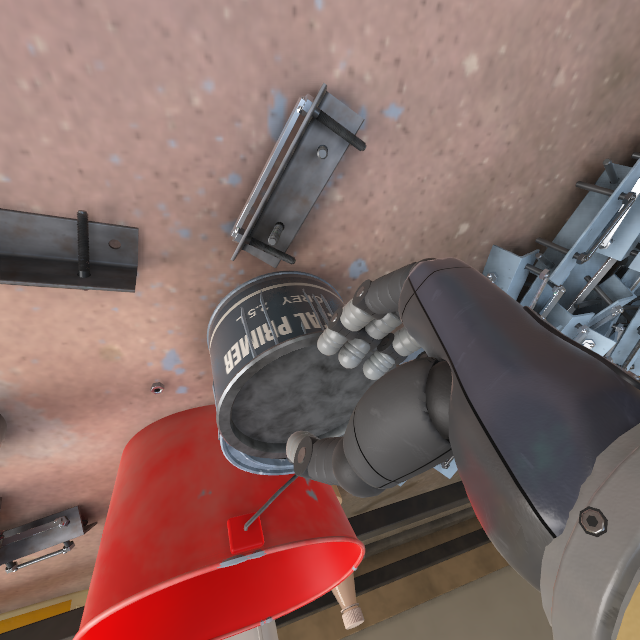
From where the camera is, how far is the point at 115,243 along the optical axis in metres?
0.30

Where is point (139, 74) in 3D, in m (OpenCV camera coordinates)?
(-0.122, -0.166, 0.239)

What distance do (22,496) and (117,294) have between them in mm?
342

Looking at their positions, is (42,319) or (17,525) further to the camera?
(17,525)

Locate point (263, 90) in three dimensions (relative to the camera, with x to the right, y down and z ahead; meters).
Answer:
(-0.043, -0.174, 0.267)

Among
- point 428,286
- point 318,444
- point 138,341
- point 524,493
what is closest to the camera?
point 524,493

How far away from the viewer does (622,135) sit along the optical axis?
40.6 centimetres

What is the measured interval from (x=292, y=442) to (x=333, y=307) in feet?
0.62

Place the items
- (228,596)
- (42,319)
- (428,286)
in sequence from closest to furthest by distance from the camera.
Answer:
(428,286) → (42,319) → (228,596)

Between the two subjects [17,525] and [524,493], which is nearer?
[524,493]

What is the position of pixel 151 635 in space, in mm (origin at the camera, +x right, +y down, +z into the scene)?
(-201, 376, 421)

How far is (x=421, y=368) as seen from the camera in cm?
9.9

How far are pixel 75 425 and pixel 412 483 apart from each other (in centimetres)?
74.6

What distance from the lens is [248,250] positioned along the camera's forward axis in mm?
338

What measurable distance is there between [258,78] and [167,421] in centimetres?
38.0

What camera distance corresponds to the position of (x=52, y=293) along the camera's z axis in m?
0.31

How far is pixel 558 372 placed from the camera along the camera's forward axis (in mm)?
72

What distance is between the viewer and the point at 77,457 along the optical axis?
0.44 m

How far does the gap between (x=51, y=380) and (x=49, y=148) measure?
23.3cm

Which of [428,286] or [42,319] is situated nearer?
[428,286]

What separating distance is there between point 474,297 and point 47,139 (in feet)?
0.97

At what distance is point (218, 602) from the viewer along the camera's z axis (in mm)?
475

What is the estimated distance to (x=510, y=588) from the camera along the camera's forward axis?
1.05 m
